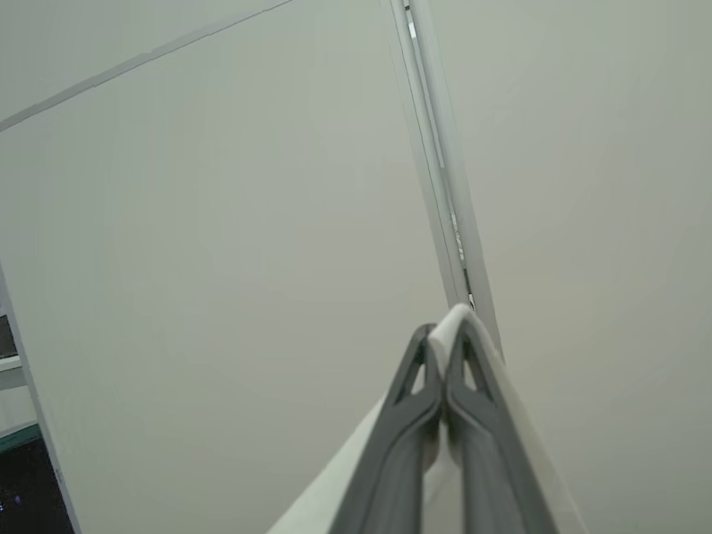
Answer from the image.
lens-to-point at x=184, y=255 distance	0.908 m
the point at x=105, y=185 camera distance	0.984 m
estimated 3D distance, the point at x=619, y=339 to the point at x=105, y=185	1.004 m
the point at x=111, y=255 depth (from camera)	0.981 m
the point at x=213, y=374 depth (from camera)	0.887 m
